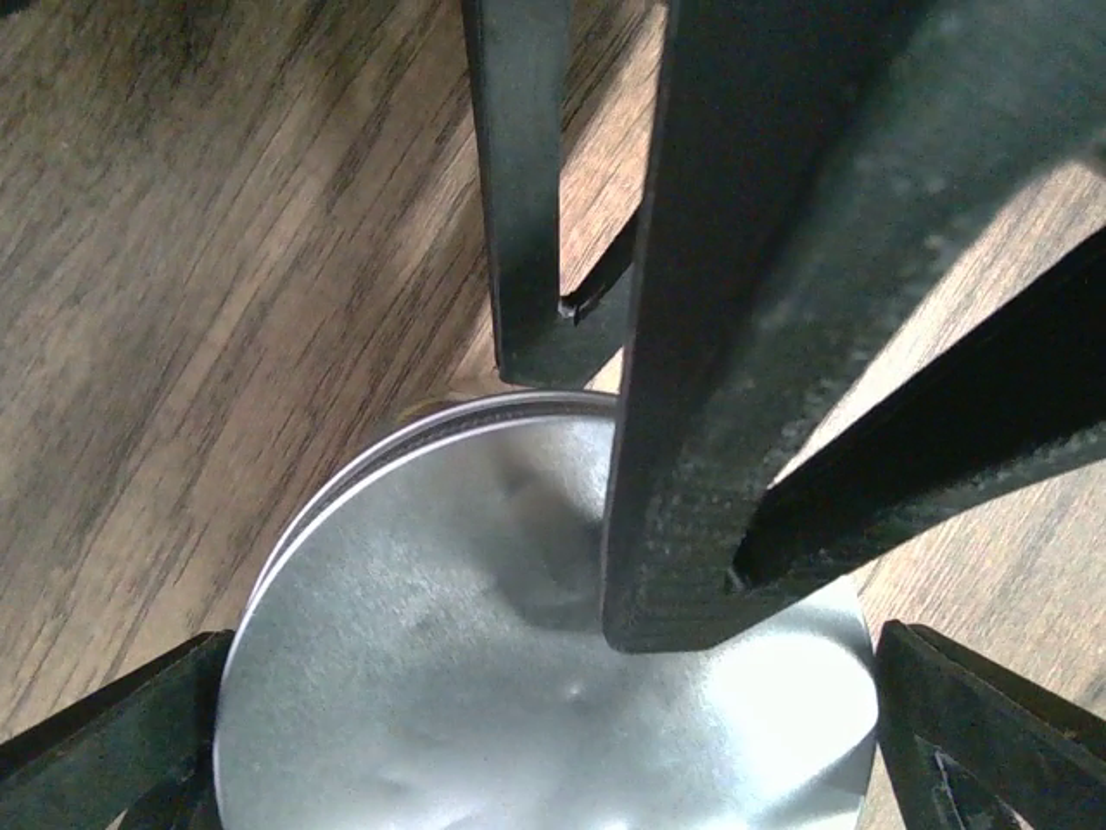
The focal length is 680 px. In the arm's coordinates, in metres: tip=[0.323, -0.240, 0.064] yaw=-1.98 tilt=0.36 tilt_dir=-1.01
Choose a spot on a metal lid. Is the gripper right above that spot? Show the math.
Metal lid: pixel (424, 678)
Where the gripper would land: (564, 667)
Error right in the image ≈ -0.020 m
Error up in the image ≈ 0.008 m
Image right, in the arm's axes = (cos(yaw), sin(yaw)) = (cos(-1.98), sin(-1.98)) = (-0.398, -0.917)
Image up, in the arm's axes = (-sin(yaw), cos(yaw)) = (0.917, -0.398)
Move = error right × image right + error up × image up = -0.020 × (-0.398, -0.917) + 0.008 × (0.917, -0.398) = (0.015, 0.015) m
New position = tip + move = (0.323, -0.240) + (0.015, 0.015) = (0.338, -0.225) m
Length of the move = √(0.015² + 0.015²) = 0.021 m
Lined up (within 0.02 m)? 0.021 ≥ 0.02, so no
